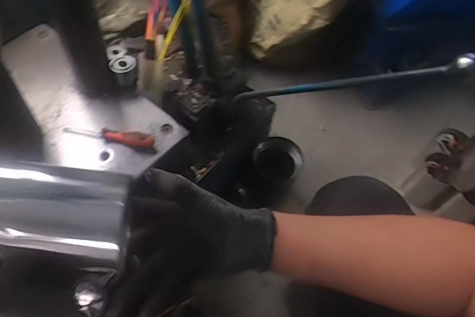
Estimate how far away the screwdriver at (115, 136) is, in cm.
59.3
